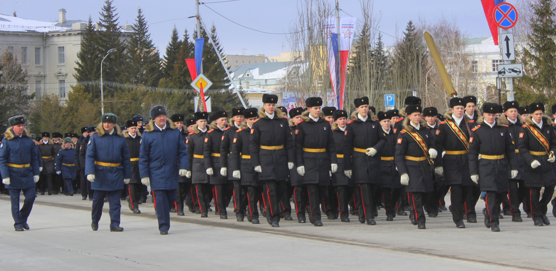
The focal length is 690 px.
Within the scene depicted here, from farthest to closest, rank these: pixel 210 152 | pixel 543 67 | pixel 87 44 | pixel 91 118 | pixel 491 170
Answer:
pixel 87 44 → pixel 91 118 → pixel 543 67 → pixel 210 152 → pixel 491 170

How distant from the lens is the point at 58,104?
5498cm

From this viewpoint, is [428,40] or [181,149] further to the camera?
[428,40]

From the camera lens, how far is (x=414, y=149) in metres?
11.3

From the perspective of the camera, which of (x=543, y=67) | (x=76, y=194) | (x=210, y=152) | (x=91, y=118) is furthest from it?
(x=91, y=118)

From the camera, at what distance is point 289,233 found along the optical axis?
10805 millimetres

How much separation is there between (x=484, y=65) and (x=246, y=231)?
72882 mm

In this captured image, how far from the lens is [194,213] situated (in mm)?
14576

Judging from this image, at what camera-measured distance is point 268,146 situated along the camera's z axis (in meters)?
11.8

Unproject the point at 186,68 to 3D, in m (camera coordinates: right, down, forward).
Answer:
(-9.31, -6.86, 70.46)

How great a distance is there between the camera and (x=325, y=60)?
35.2 m

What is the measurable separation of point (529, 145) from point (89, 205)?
10.9m

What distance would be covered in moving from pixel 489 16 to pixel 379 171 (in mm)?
6266

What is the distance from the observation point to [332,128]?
1274cm

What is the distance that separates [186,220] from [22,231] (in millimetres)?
2984

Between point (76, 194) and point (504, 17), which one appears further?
point (76, 194)

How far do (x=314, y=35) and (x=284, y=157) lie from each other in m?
24.4

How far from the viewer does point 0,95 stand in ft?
189

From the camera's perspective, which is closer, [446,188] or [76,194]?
[446,188]

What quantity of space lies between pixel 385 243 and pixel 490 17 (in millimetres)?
8578

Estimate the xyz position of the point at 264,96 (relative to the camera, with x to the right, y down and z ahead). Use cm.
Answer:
(-24, -67, 1194)

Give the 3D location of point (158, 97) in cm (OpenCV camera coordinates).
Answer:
(-1081, -341, 6246)

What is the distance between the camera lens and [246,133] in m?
12.4
